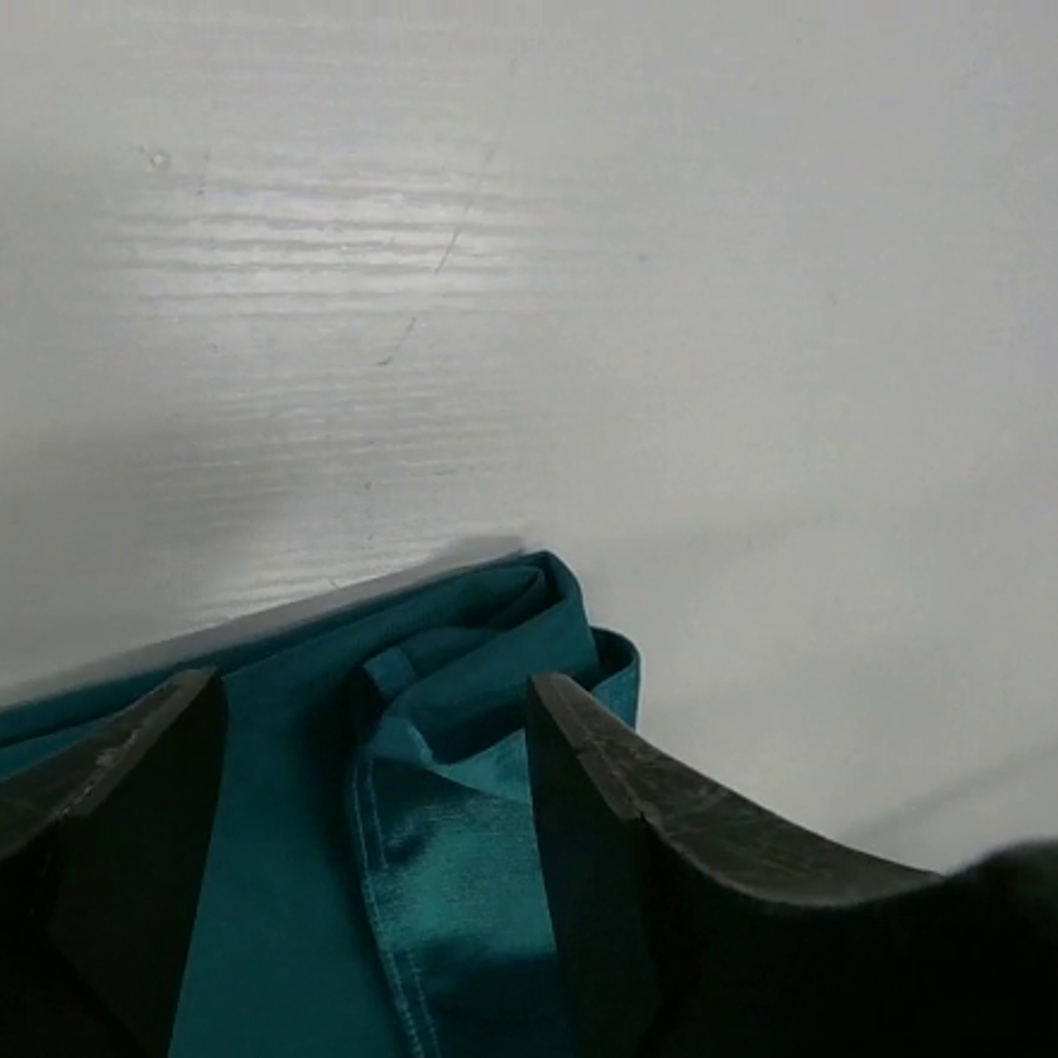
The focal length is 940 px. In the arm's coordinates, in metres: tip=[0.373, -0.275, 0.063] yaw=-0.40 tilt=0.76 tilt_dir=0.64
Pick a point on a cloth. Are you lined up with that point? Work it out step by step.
Cloth: pixel (373, 1001)
Going straight down, the gripper lands at: (268, 606)
Error right in the image ≈ 0.022 m
Error up in the image ≈ -0.107 m
Image right, in the arm's axes = (cos(yaw), sin(yaw)) = (cos(-0.40), sin(-0.40)) = (0.921, -0.389)
Image up, in the arm's axes = (-sin(yaw), cos(yaw)) = (0.389, 0.921)
Move = error right * image right + error up * image up = 0.022 * (0.921, -0.389) + (-0.107) * (0.389, 0.921) = (-0.021, -0.107) m
New position = tip + move = (0.373, -0.275) + (-0.021, -0.107) = (0.352, -0.382) m
Distance to move = sqrt((-0.021)^2 + (-0.107)^2) = 0.109 m
Lined up (within 0.02 m)? 0.109 >= 0.02, so no
